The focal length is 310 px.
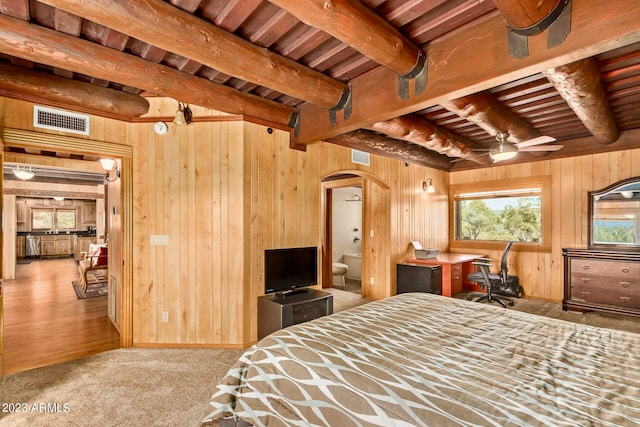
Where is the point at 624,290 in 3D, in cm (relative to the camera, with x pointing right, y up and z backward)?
(414, -105, -417)

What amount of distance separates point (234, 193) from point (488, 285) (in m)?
4.10

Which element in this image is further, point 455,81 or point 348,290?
point 348,290

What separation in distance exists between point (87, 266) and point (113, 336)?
308 centimetres

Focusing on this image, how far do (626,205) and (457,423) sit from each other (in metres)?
5.51

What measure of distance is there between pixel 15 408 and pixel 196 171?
2.45 meters

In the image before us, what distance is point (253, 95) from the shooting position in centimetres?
329

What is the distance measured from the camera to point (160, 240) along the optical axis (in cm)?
346

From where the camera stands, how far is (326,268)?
6.44m

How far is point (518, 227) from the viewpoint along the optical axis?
579cm

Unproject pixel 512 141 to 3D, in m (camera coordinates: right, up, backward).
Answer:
(2.68, 1.00, -4.27)

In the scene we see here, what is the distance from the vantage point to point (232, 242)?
351 centimetres

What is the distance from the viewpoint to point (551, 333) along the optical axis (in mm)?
1883

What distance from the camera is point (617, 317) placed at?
434cm

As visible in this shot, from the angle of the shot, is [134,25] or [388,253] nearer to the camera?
[134,25]

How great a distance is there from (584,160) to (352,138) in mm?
3963

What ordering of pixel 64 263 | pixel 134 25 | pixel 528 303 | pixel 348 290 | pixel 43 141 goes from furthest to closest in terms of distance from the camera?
pixel 64 263 > pixel 348 290 > pixel 528 303 > pixel 43 141 > pixel 134 25

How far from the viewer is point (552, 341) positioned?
5.76 ft

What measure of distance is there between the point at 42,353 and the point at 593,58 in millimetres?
5912

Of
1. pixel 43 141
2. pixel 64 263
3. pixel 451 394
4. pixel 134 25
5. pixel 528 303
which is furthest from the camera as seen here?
pixel 64 263

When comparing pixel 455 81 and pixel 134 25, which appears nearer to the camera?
pixel 134 25

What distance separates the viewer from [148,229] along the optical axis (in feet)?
11.3

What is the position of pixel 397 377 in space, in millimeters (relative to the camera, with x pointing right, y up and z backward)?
(333, -705, -1318)
